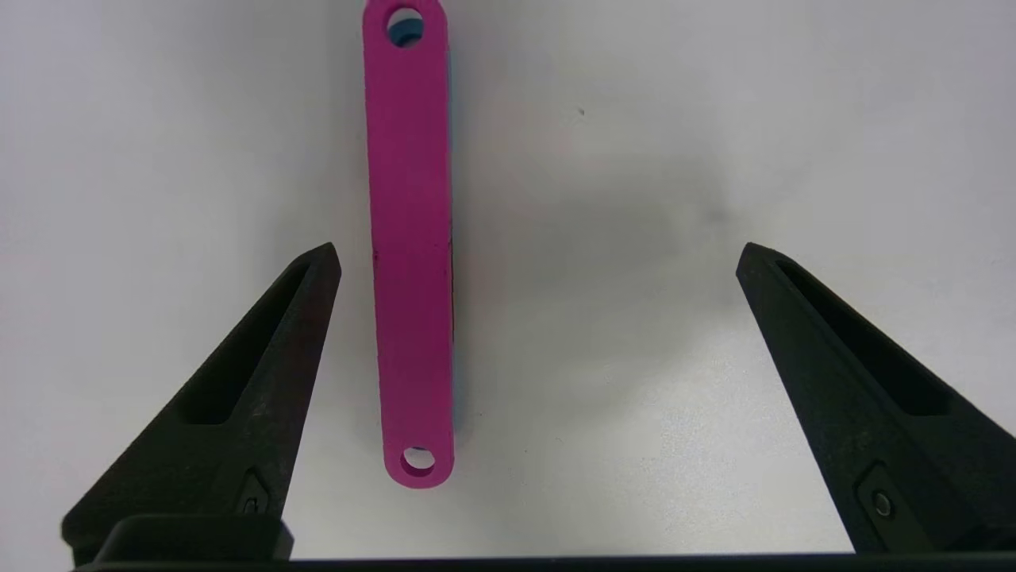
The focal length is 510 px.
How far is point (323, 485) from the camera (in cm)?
16.5
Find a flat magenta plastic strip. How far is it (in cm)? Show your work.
Location: (412, 262)
Edge pixels: (372, 245), (451, 242)
Apparent span = sqrt((451 - 372)^2 + (245 - 242)^2) = 79 px
Actual span ≈ 1.9 cm
Depth = focal length * actual span / apparent span = 510 * 1.9 / 79 = 12.3 cm
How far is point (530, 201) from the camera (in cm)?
14.1
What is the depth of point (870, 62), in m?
0.128
